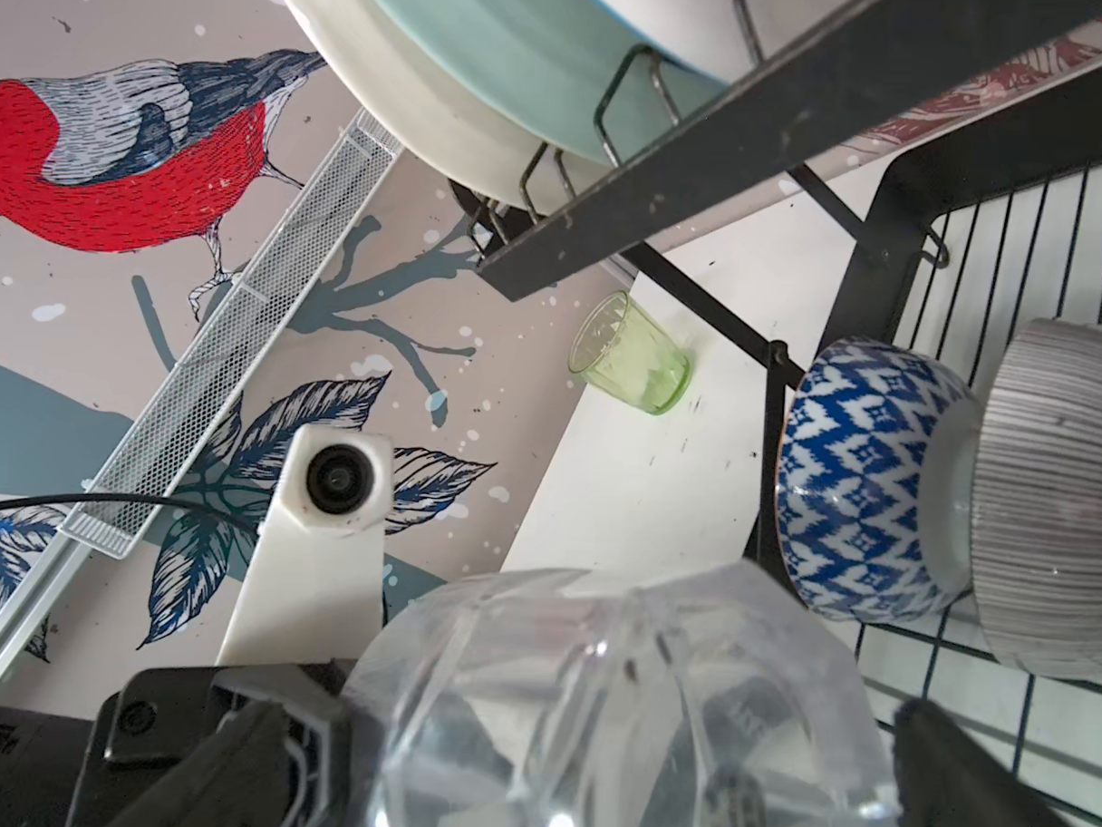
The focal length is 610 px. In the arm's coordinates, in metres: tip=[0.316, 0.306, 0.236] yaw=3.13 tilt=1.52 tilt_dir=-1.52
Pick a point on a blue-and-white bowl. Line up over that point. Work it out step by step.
Blue-and-white bowl: pixel (874, 481)
Going straight down, the gripper lands: below the image
Error right in the image ≈ 0.031 m
Error up in the image ≈ 0.113 m
Image right, in the arm's axes = (cos(yaw), sin(yaw)) = (cos(3.13), sin(3.13)) = (-1.000, 0.012)
Image up, in the arm's axes = (-sin(yaw), cos(yaw)) = (-0.012, -1.000)
Move = error right × image right + error up × image up = 0.031 × (-1.000, 0.012) + 0.113 × (-0.012, -1.000) = (-0.032, -0.113) m
New position = tip + move = (0.316, 0.306) + (-0.032, -0.113) = (0.284, 0.193) m
Length of the move = √((-0.032)² + (-0.113)²) = 0.117 m
Lined up to begin with (within 0.02 m)? 0.117 ≥ 0.02, so no
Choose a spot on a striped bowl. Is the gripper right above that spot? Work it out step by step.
Striped bowl: pixel (1085, 428)
Going straight down, the gripper lands: below the image
Error right in the image ≈ 0.087 m
Error up in the image ≈ 0.081 m
Image right, in the arm's axes = (cos(yaw), sin(yaw)) = (cos(3.13), sin(3.13)) = (-1.000, 0.012)
Image up, in the arm's axes = (-sin(yaw), cos(yaw)) = (-0.012, -1.000)
Move = error right × image right + error up × image up = 0.087 × (-1.000, 0.012) + 0.081 × (-0.012, -1.000) = (-0.088, -0.080) m
New position = tip + move = (0.316, 0.306) + (-0.088, -0.080) = (0.228, 0.226) m
Length of the move = √((-0.088)² + (-0.080)²) = 0.119 m
Lined up (within 0.02 m)? 0.119 ≥ 0.02, so no
